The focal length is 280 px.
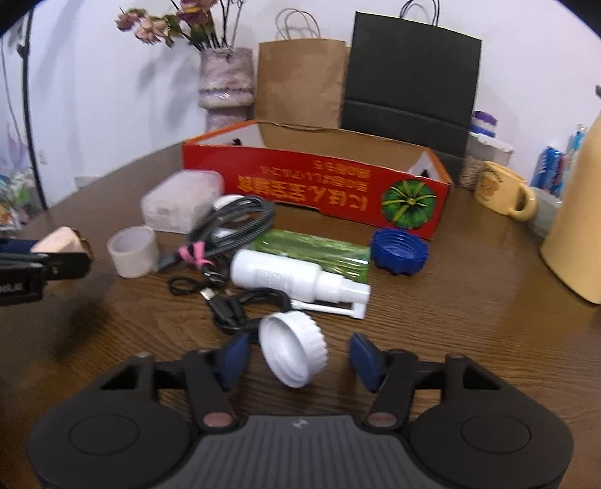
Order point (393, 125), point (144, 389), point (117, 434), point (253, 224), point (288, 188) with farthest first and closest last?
1. point (393, 125)
2. point (288, 188)
3. point (253, 224)
4. point (144, 389)
5. point (117, 434)

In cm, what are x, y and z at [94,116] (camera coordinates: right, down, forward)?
(-82.3, -61.4, 74.6)

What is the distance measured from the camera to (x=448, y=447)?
4.3 centimetres

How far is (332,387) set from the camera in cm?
15.4

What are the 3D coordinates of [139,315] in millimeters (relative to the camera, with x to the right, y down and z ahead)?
(-122, 32, 182)

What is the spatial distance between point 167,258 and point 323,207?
18.4cm

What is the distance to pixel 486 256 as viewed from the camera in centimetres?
28.9

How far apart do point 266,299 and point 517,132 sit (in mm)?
715

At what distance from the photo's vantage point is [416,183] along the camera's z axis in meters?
0.27

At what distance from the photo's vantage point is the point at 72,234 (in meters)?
0.16

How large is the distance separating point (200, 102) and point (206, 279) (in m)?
0.54

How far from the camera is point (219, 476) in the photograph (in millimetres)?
38

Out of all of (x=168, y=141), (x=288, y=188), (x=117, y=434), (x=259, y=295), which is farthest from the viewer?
(x=168, y=141)

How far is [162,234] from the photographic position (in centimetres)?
27.1

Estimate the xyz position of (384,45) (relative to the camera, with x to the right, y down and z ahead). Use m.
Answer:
(0.159, -0.431, 0.385)

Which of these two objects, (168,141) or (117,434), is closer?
(117,434)

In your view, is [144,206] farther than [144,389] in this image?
Yes

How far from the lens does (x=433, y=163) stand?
350mm

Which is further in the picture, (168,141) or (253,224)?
(168,141)

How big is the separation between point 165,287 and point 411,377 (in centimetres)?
19.6

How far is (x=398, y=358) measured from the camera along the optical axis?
3.57 inches

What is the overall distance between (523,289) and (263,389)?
29.2 cm
